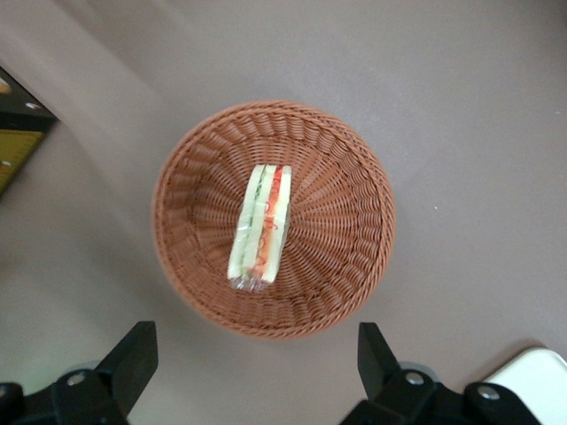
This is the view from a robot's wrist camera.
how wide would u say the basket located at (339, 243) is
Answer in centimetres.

roughly 28.8 centimetres

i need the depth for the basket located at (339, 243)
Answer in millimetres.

I'd say 451 millimetres.

